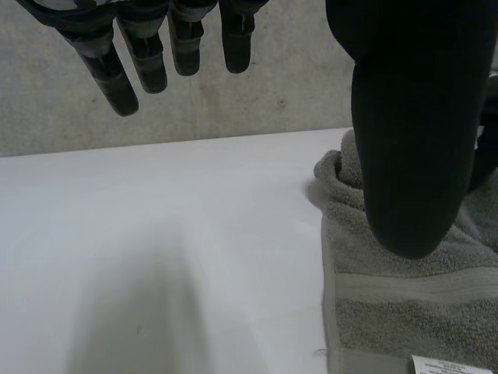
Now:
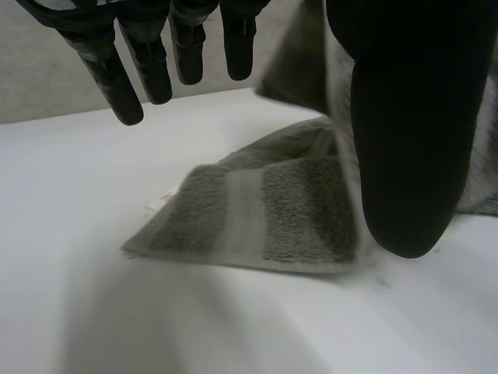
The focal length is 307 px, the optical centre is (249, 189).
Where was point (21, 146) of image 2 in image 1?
[47, 185]
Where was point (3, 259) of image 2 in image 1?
out of view
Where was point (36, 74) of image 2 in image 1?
[77, 108]
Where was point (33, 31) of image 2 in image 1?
[79, 69]
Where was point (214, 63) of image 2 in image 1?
[253, 106]
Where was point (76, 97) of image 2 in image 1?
[112, 131]
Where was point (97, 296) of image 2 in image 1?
out of view
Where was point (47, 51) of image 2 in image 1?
[89, 87]
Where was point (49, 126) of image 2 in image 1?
[80, 162]
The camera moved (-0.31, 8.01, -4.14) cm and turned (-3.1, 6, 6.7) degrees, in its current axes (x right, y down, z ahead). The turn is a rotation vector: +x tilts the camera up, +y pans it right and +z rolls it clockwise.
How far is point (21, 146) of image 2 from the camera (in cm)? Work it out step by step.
In image 1: (47, 185)
Lens distortion: small
With the camera's turn undone = (47, 185) rotated by (3.1, -6, -6.7) degrees = (-3, 195)
Disparity in y = 195 − 146 = 49 px
Pixels from centre = 195 − 189 = 6 px
Depth = (focal length × move down − pixels from centre × move ahead) ÷ disparity = (307 × 8.01 − 6 × (-4.14)) ÷ 49 = (2459.07 − (-24.84)) ÷ 49 = 2483.91 ÷ 49 = 50.7 cm
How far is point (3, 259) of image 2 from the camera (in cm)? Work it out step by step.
In image 1: out of view, so can't triangulate
Estimated depth ≈ 33.0 cm
